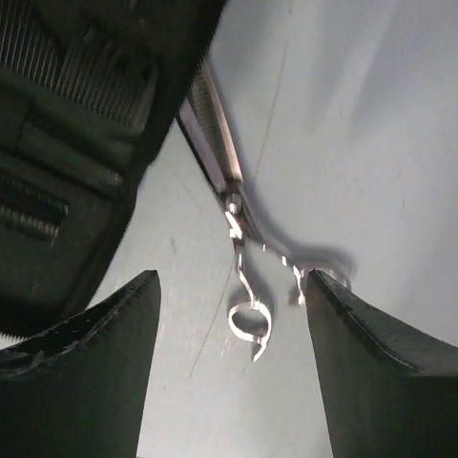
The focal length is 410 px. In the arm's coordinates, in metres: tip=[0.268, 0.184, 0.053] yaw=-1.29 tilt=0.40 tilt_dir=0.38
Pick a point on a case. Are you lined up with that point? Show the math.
Case: pixel (21, 91)
Spot straight below the gripper: (237, 221)
Offset right in the picture ~ -0.081 m
Offset up in the picture ~ 0.060 m
Picture right, in the arm's axes = (cos(yaw), sin(yaw)) = (cos(-1.29), sin(-1.29)) = (0.277, -0.961)
Picture up, in the arm's axes = (-sin(yaw), cos(yaw)) = (0.961, 0.277)
Move = offset right * picture right + offset up * picture up = -0.081 * (0.277, -0.961) + 0.060 * (0.961, 0.277) = (0.035, 0.094) m
Goal = tip + move = (0.268, 0.184) + (0.035, 0.094) = (0.303, 0.278) m
Distance to move = sqrt(0.035**2 + 0.094**2) = 0.100 m
Lined up (within 0.02 m)? 0.100 >= 0.02, so no
